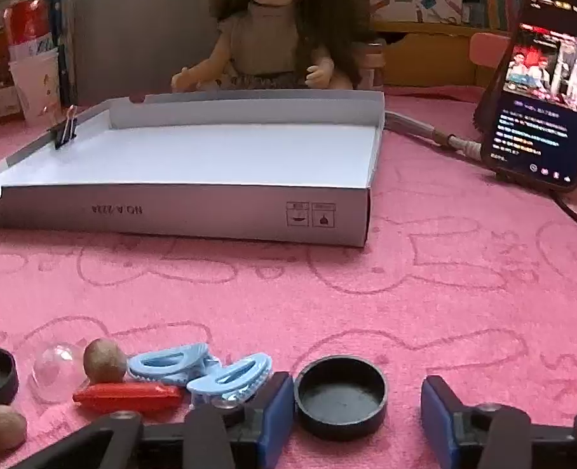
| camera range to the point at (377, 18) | 54.8 cm |
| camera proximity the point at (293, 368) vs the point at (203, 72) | the point at (293, 368) |
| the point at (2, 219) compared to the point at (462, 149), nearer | the point at (2, 219) |
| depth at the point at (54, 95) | 60.1 cm |
